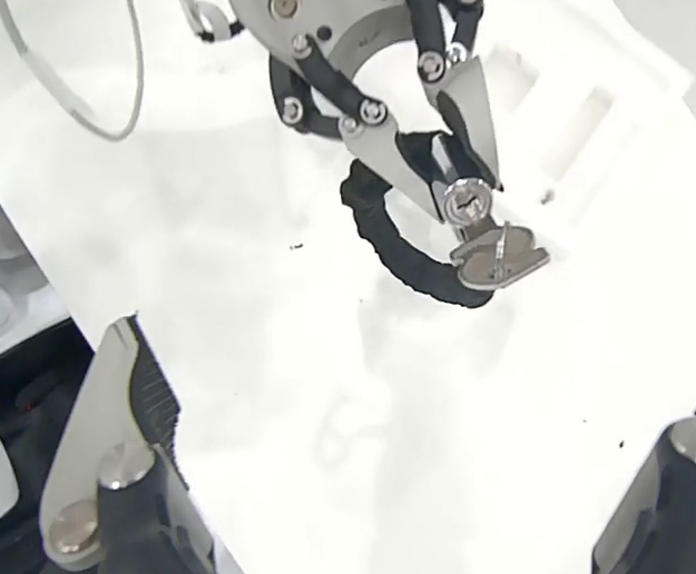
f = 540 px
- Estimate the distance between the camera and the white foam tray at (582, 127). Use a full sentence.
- The estimated depth of the white foam tray at (582, 127) from the camera is 46.5 cm.
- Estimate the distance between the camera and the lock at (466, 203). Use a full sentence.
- The estimated depth of the lock at (466, 203) from the camera is 19.3 cm.
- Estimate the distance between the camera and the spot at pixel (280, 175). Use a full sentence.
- The estimated depth of the spot at pixel (280, 175) from the camera is 51.9 cm.
